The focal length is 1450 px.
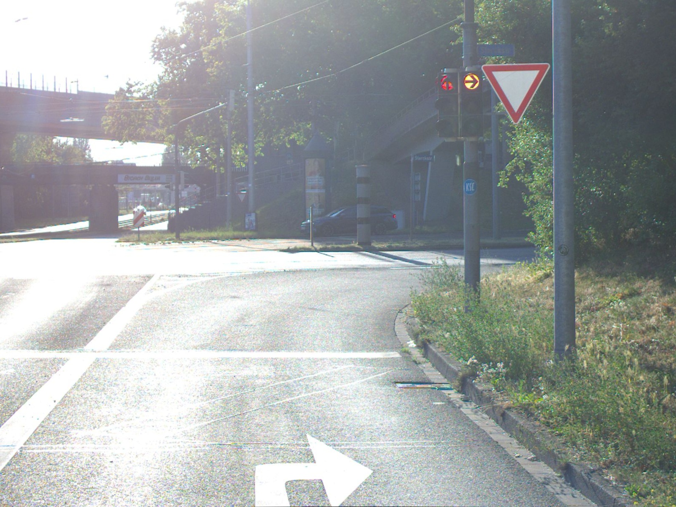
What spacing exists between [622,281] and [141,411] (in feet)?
30.7

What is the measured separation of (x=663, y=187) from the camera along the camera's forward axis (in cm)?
1814

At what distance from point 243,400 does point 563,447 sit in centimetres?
356

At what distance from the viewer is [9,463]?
8718 millimetres

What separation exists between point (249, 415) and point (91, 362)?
359cm

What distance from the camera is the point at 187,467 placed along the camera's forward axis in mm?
8611

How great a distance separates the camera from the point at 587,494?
787 centimetres

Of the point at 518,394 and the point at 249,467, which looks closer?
the point at 249,467

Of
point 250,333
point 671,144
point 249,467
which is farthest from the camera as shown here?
point 671,144

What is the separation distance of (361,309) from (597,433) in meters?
12.6

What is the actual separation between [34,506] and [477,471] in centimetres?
254

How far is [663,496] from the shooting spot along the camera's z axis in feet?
23.5

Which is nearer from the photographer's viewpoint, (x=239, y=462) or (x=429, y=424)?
(x=239, y=462)

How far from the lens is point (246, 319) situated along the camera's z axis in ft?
63.9

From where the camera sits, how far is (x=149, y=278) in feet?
94.8

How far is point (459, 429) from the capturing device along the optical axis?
33.1ft

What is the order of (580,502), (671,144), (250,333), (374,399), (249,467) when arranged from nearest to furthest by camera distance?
(580,502)
(249,467)
(374,399)
(250,333)
(671,144)

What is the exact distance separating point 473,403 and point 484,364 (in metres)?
0.34

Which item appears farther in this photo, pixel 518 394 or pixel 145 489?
pixel 518 394

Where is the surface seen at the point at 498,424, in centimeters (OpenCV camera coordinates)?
(117, 123, 1051)

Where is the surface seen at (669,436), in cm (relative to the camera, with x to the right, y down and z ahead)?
(187, 102, 815)

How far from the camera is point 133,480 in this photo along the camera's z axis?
823cm

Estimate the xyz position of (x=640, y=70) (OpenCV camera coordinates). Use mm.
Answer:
(3815, -2295, 18217)
